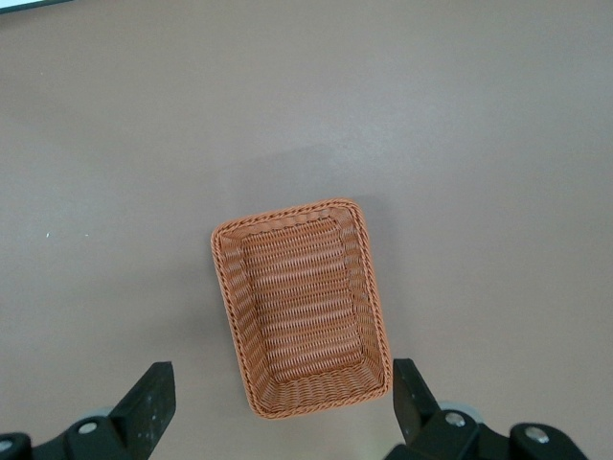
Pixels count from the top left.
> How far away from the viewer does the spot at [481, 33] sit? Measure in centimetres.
60.7 centimetres.
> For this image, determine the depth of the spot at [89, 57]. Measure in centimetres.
61.3 centimetres.
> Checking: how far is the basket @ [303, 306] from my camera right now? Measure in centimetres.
65.7 centimetres.
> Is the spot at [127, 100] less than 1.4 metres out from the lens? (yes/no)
Yes.
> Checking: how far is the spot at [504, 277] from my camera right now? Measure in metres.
0.653 metres.
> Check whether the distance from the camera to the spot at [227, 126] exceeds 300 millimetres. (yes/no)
Yes.
